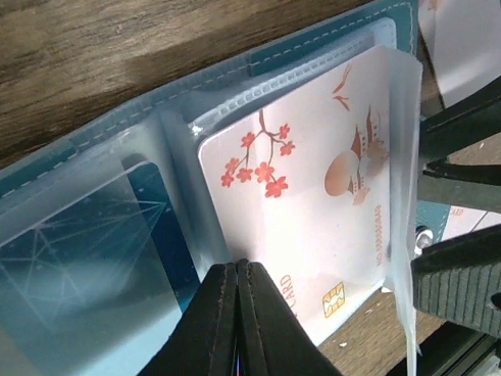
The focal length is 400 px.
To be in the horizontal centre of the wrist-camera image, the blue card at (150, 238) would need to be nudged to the right.
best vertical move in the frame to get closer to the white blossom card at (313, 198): up
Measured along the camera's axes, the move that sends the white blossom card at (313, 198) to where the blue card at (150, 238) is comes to 0.037 m left, 0.008 m down and 0.006 m back.
